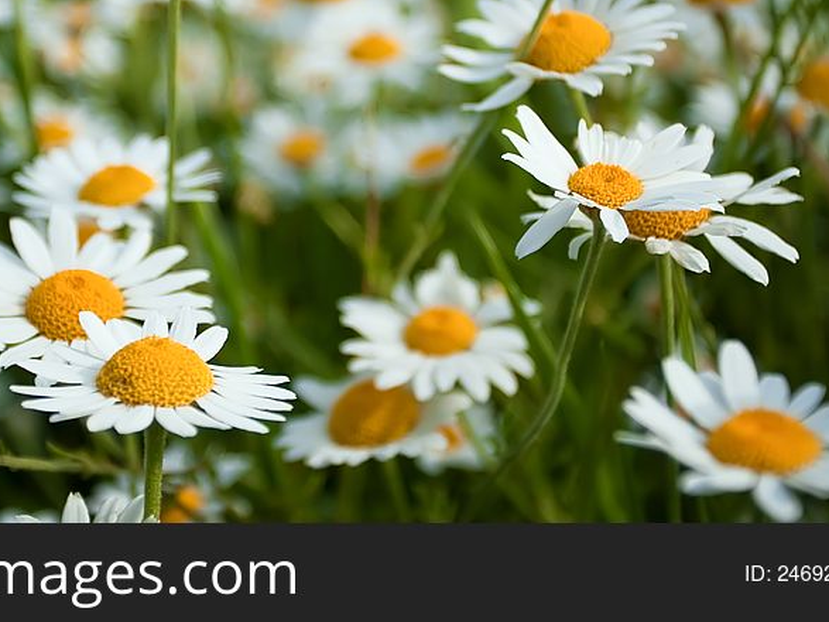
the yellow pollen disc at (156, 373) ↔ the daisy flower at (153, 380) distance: 0.001 meters
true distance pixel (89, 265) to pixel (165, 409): 0.047 meters
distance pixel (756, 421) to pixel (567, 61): 0.070 meters
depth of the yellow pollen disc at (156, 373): 0.297 meters
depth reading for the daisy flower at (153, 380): 0.296 meters
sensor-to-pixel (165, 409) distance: 0.296 meters
